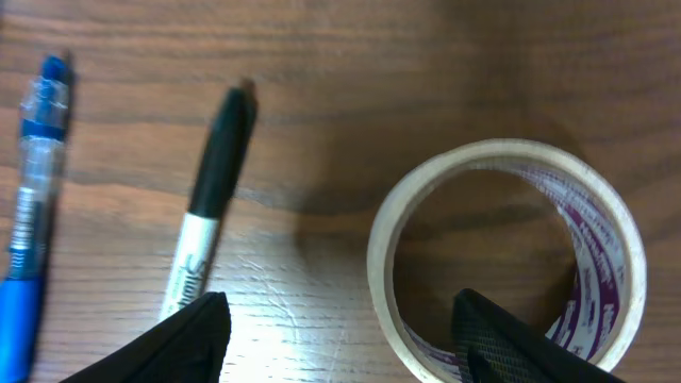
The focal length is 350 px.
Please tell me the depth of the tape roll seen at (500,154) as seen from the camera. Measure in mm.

113 millimeters

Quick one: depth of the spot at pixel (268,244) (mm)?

138 millimeters

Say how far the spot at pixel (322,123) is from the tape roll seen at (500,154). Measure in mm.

66 millimeters

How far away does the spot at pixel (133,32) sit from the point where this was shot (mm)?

141 millimeters

